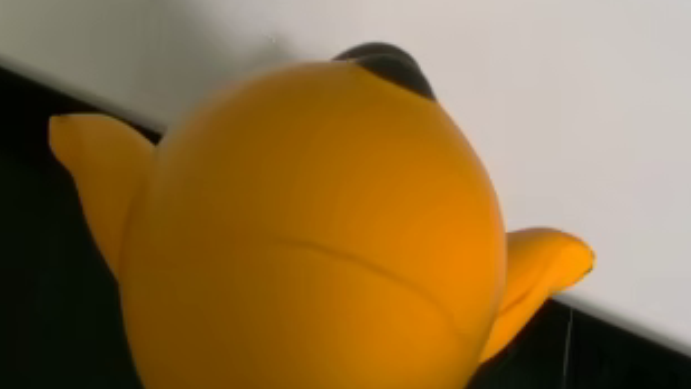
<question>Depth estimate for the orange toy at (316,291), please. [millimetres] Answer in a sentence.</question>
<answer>From the viewpoint of this photo, the orange toy at (316,291) is 69 millimeters away.</answer>
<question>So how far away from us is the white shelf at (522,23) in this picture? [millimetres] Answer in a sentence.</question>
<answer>In this image, the depth of the white shelf at (522,23) is roughly 264 millimeters.</answer>
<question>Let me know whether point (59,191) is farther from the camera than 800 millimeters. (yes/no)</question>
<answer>no</answer>
